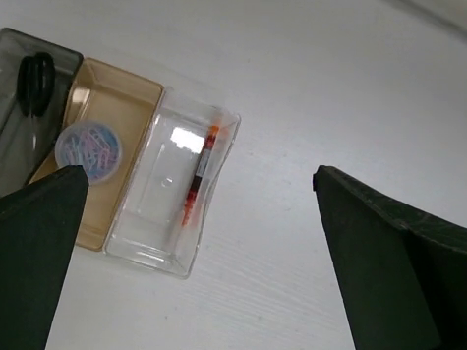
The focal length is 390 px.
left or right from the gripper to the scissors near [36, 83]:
Left.
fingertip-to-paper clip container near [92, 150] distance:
23 centimetres.
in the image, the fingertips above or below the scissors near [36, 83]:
Below.
